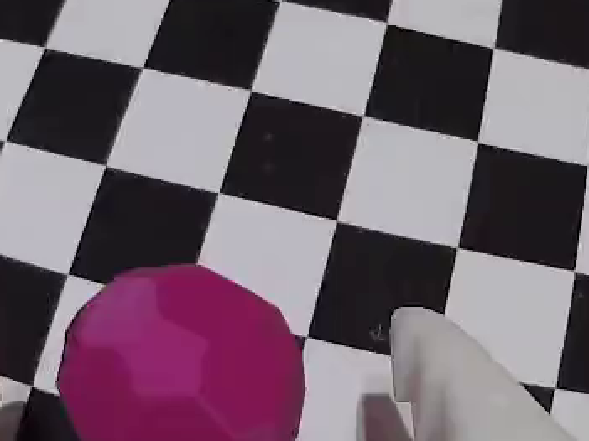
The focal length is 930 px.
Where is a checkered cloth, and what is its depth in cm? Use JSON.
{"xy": [416, 36], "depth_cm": 16.7}
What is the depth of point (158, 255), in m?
0.149
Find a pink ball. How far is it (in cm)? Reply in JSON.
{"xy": [183, 389], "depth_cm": 10.7}
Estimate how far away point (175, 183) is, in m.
0.154
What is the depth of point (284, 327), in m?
0.122
